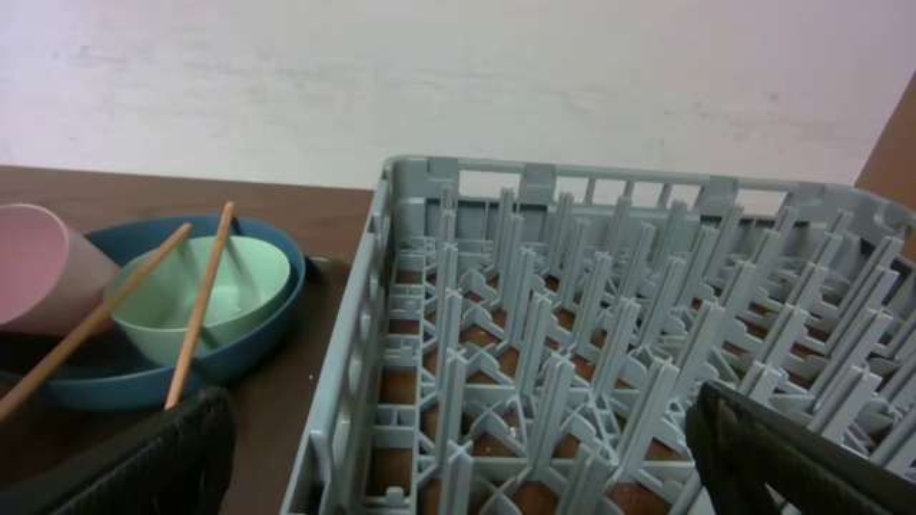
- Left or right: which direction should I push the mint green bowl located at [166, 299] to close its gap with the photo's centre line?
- Right
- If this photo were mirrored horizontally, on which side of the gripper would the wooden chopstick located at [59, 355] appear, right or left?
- Right
